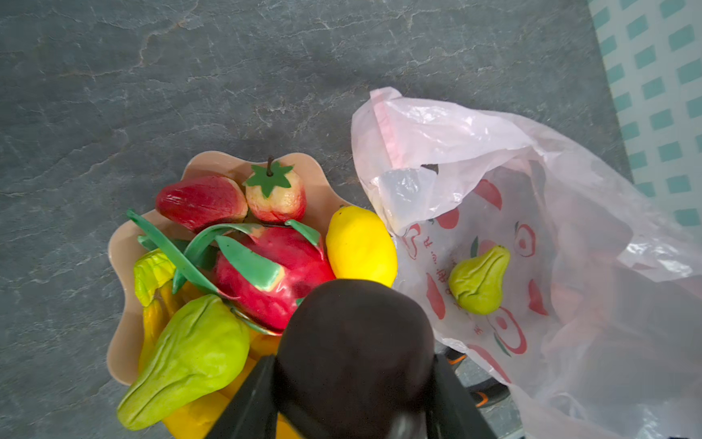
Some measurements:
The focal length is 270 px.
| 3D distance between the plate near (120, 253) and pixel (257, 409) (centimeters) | 22.6 |
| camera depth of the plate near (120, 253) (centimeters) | 22.5 |
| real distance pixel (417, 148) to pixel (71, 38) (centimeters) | 38.6 |
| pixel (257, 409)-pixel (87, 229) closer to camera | pixel (257, 409) |
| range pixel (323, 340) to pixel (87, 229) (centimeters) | 32.4 |
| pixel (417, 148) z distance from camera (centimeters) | 21.3 |
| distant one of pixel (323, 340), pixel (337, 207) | pixel (337, 207) |
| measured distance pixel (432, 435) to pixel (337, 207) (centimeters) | 23.5 |
